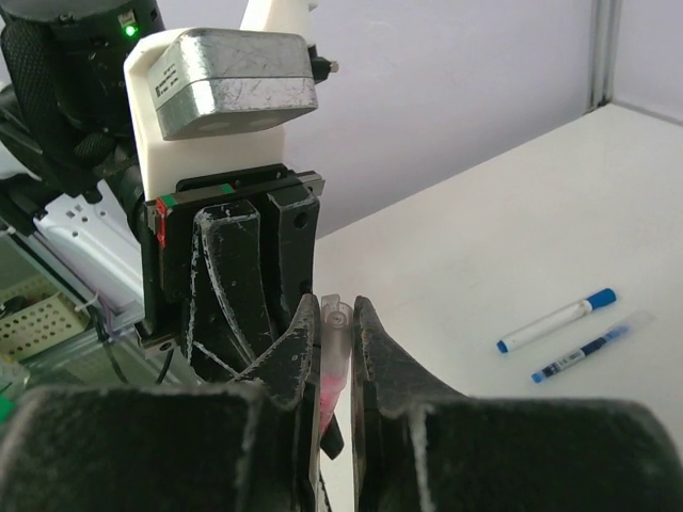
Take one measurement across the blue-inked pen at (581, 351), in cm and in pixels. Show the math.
Physical size: about 14.4 cm
Opposite edges: (532, 379), (649, 314)
Size in the image = sqrt((649 - 532)^2 + (379 - 314)^2) = 134 px
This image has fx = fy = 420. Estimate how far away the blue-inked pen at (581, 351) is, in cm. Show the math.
Distance = focal length * physical size / size in the image = 420 * 14.4 / 134 = 45.1 cm
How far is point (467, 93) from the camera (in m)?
0.735
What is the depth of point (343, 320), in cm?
12.9
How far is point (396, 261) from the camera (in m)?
0.614
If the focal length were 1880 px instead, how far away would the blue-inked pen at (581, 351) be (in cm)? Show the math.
Distance = focal length * physical size / size in the image = 1880 * 14.4 / 134 = 202.0 cm
